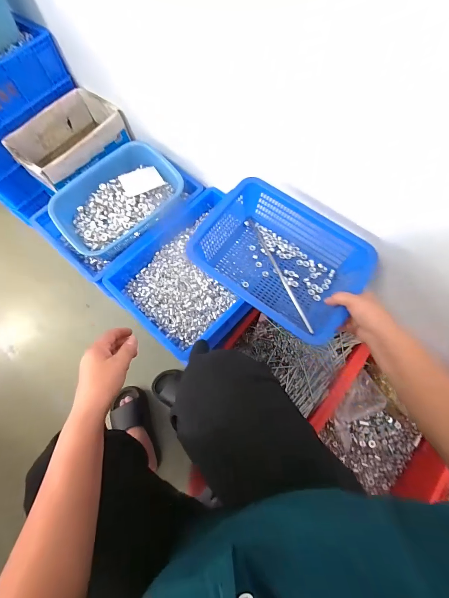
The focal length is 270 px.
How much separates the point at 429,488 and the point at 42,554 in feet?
2.61

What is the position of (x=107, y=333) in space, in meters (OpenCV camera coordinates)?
(-0.182, 0.053, 0.417)

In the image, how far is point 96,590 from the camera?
0.48m

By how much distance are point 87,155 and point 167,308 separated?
534mm

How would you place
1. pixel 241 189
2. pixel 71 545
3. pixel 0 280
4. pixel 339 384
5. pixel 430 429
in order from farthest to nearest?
pixel 0 280, pixel 339 384, pixel 241 189, pixel 430 429, pixel 71 545

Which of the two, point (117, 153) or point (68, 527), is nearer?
point (68, 527)

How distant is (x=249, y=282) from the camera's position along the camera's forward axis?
581 millimetres

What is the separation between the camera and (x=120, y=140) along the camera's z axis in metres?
0.83

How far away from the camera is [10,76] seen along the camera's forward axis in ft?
2.37

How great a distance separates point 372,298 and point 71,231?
0.77 m

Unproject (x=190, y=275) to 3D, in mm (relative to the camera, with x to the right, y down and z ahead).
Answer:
(-87, -61, 698)

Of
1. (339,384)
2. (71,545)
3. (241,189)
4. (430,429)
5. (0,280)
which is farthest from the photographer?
(0,280)

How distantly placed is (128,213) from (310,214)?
0.50 m

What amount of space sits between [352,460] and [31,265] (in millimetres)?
1472

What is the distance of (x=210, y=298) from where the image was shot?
68.1 centimetres

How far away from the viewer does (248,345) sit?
0.79 metres

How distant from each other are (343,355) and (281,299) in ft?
1.09

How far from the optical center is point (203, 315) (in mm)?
671

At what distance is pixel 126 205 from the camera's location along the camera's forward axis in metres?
0.77

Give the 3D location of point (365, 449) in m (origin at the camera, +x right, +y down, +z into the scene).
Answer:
(0.406, 0.436, 0.773)

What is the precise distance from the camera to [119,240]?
28.41 inches

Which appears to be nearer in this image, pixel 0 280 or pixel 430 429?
pixel 430 429

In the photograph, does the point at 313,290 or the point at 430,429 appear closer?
the point at 430,429
